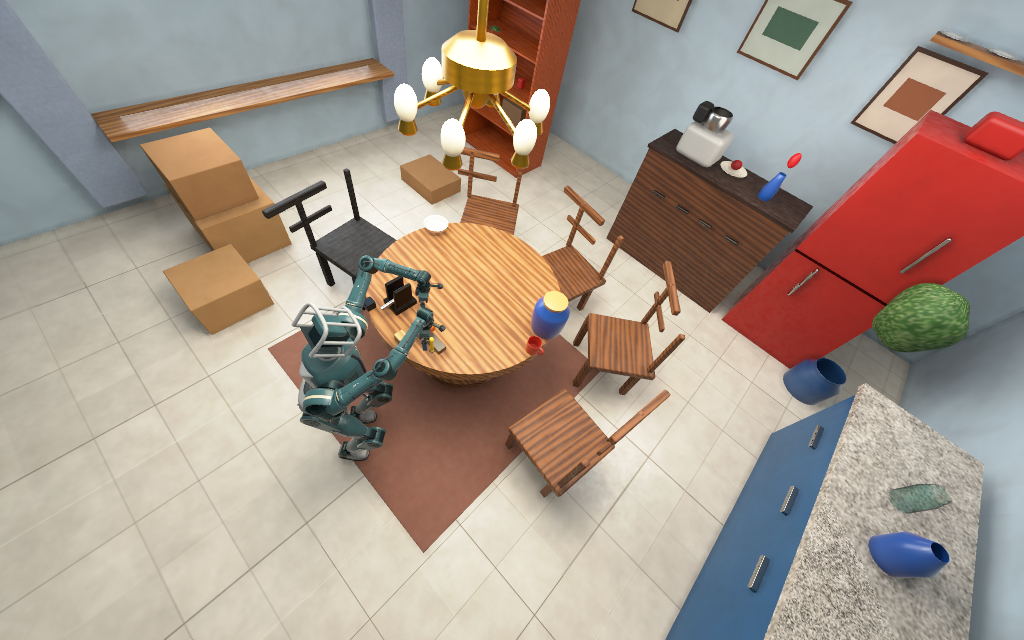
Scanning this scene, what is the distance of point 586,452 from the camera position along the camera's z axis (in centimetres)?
236.4

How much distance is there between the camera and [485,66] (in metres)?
1.322

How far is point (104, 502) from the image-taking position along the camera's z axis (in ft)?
7.249

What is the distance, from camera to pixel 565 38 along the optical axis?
3.712m

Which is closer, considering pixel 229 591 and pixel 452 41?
pixel 452 41

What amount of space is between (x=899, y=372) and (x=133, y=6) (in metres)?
7.310

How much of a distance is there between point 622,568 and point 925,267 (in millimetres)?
2856

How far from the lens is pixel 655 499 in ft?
8.876

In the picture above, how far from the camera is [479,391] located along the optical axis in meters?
2.965

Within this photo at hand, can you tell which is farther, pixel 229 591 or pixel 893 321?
pixel 893 321

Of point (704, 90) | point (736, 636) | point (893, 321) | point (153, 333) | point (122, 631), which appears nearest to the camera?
point (736, 636)

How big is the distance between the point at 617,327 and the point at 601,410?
0.683 meters

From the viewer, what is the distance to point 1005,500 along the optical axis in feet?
7.054

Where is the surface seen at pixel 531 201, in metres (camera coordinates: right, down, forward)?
(0.231, -1.402, 4.458)

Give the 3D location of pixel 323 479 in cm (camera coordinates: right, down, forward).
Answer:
(-122.7, 103.9, 245.3)

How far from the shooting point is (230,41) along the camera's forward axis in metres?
3.259

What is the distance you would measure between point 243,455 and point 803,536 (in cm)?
326.2

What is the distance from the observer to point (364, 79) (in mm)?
3870

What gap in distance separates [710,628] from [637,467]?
98.9 cm

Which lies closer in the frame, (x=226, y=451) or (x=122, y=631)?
(x=122, y=631)

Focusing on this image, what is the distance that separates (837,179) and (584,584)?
4.093 m

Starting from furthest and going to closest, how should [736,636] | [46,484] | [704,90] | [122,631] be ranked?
1. [704,90]
2. [46,484]
3. [122,631]
4. [736,636]

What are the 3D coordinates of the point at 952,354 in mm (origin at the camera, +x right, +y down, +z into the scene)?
(4036, 316, 3452)
